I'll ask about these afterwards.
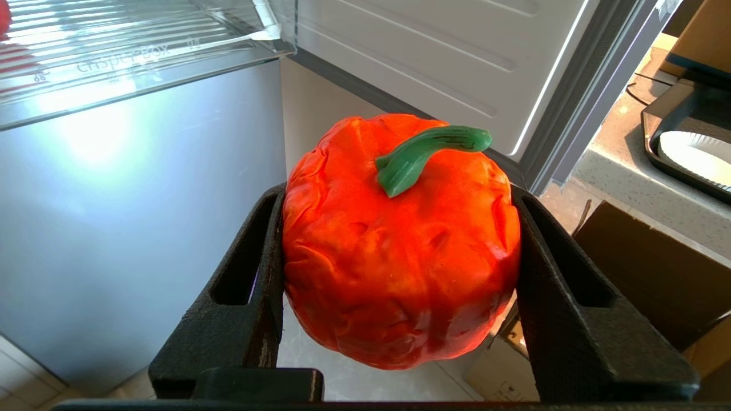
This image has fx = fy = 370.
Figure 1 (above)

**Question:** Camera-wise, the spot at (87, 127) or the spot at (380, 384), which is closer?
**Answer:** the spot at (87, 127)

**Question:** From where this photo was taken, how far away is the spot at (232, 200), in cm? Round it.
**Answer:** approximately 84cm

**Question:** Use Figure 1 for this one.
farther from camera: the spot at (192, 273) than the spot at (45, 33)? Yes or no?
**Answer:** yes

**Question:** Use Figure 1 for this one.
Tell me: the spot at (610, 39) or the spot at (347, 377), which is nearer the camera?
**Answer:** the spot at (610, 39)

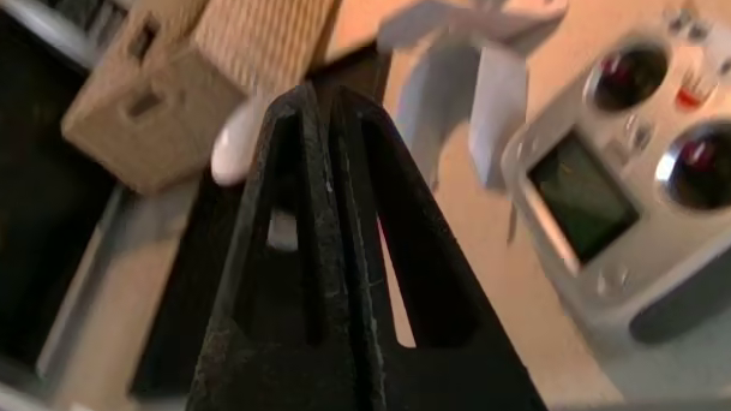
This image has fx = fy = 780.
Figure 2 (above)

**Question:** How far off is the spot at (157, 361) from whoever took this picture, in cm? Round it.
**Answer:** approximately 76cm

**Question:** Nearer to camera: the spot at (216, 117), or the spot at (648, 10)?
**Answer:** the spot at (648, 10)

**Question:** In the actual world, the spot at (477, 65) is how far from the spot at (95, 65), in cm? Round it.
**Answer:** approximately 60cm

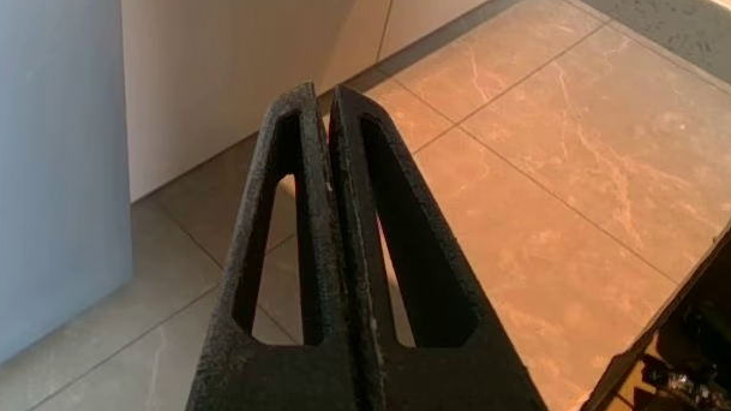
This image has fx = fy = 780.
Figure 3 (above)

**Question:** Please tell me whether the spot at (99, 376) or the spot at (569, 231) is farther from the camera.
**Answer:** the spot at (569, 231)

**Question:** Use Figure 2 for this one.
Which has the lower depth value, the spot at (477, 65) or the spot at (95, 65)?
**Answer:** the spot at (477, 65)

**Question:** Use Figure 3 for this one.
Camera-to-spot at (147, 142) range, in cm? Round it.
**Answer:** approximately 111cm

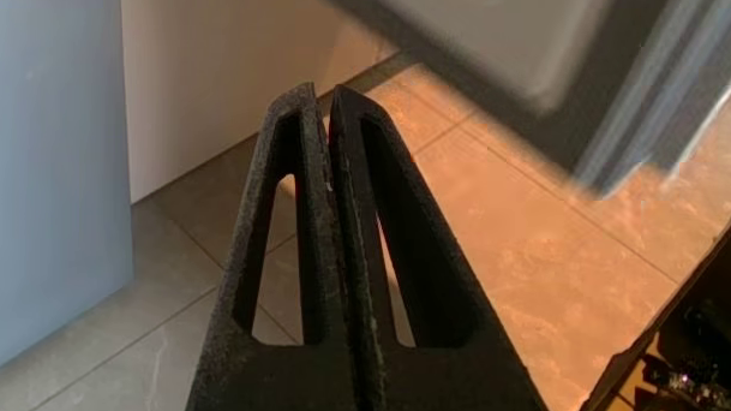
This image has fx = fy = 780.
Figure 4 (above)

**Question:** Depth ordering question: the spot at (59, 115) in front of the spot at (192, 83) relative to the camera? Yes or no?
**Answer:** yes

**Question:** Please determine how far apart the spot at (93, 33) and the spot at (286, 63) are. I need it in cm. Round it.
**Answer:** approximately 49cm

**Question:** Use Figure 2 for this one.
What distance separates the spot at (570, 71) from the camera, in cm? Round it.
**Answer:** approximately 62cm

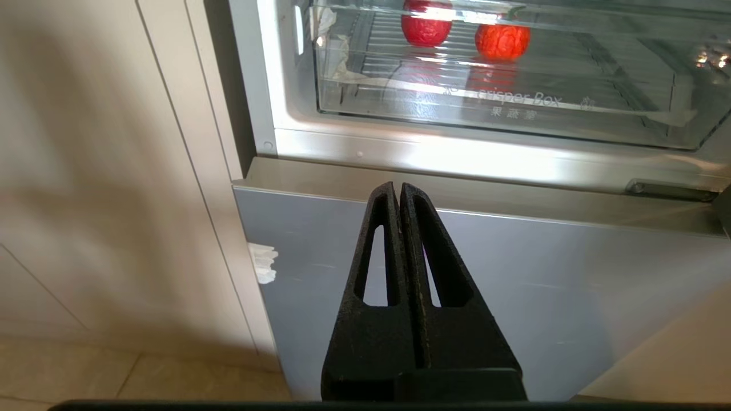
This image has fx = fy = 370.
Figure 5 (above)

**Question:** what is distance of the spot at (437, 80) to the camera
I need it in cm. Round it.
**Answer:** approximately 45cm

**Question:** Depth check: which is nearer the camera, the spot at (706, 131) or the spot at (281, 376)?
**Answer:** the spot at (706, 131)

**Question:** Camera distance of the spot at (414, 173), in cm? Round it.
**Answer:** approximately 45cm

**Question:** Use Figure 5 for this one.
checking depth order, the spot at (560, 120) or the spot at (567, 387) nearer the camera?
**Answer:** the spot at (560, 120)

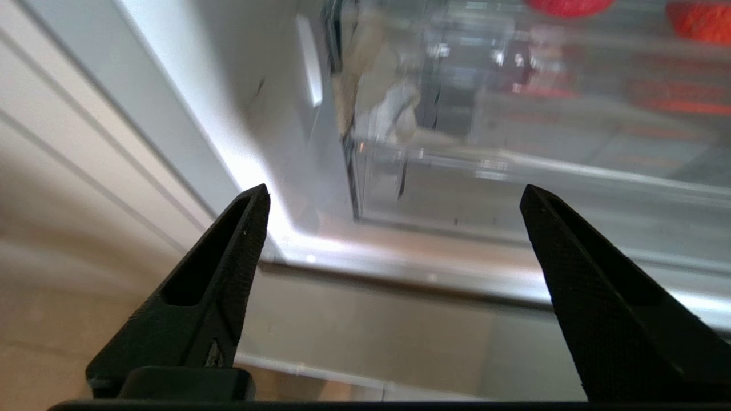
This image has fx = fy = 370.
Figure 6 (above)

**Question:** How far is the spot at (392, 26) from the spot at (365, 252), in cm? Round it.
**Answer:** approximately 17cm

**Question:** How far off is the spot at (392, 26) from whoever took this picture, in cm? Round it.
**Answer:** approximately 27cm

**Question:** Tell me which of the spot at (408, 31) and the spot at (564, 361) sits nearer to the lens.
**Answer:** the spot at (564, 361)

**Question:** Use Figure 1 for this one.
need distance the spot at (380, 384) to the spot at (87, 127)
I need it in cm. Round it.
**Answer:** approximately 89cm

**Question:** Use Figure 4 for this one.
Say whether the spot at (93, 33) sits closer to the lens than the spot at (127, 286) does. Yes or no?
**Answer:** yes

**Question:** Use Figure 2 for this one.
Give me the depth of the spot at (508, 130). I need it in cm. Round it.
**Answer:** approximately 61cm

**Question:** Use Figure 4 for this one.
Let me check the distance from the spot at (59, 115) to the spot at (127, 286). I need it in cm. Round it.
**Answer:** approximately 42cm

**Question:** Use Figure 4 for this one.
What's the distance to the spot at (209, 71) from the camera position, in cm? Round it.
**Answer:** approximately 112cm

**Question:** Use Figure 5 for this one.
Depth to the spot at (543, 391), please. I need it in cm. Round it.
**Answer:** approximately 73cm

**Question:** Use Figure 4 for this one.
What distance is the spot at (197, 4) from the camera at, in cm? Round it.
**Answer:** approximately 101cm

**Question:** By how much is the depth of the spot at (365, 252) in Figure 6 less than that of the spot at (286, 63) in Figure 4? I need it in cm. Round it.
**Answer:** 103cm

